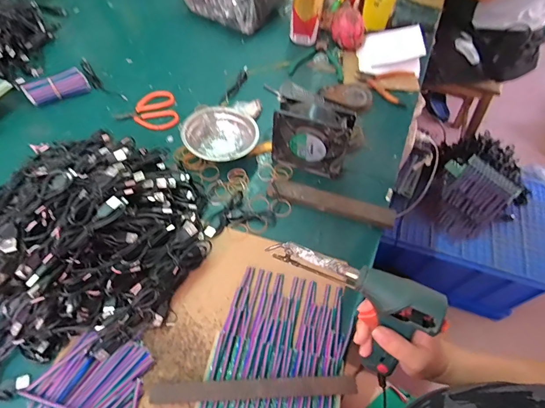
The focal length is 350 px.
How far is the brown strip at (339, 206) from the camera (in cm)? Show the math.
Edges: (269, 186), (395, 222)
Actual span across the view ≈ 21.1 cm
Span in the image = sqrt((395 - 269)^2 + (222 - 186)^2) = 131 px
Depth = focal length * actual span / span in the image = 350 * 21.1 / 131 = 56.4 cm
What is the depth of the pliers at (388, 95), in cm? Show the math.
Edges: (358, 80), (417, 80)
Actual span across the view ≈ 12.4 cm
Span in the image = 417 - 358 = 59 px
Depth = focal length * actual span / span in the image = 350 * 12.4 / 59 = 73.6 cm
